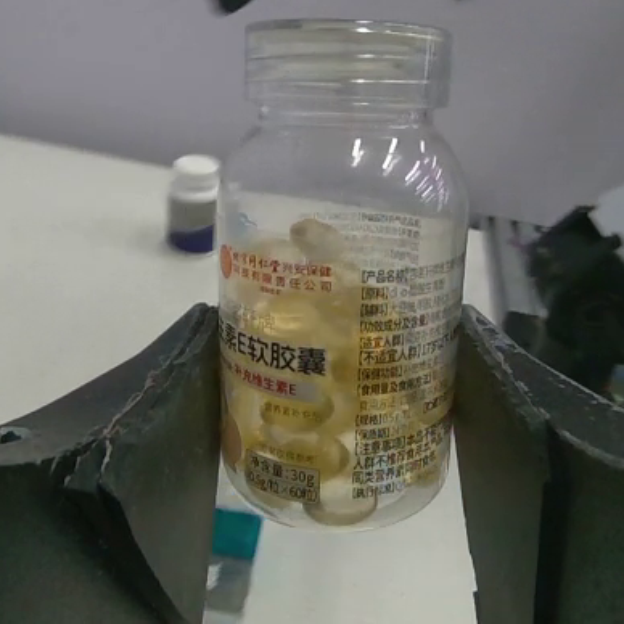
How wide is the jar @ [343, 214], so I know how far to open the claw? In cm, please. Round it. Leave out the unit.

5

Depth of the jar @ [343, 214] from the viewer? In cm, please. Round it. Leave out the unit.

11

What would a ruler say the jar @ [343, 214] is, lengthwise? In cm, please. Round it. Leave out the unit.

9

